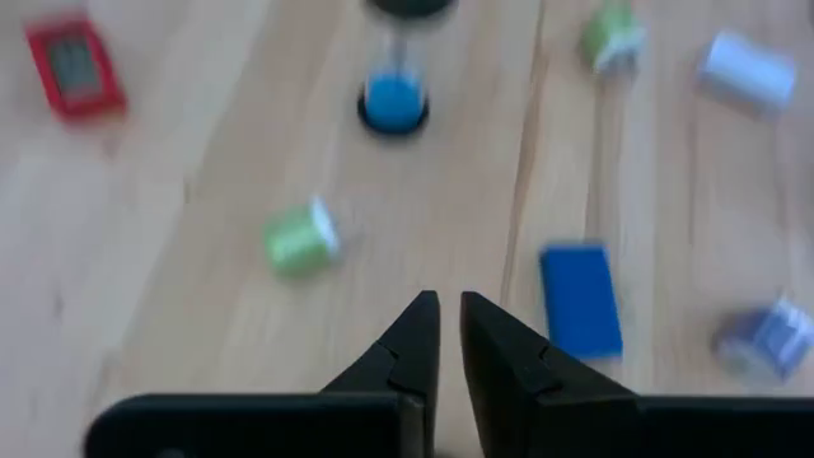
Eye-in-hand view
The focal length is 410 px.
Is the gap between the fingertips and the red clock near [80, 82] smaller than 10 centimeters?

No.

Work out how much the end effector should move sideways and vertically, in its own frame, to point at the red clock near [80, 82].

Left: 19.9 centimeters / up: 5.7 centimeters.

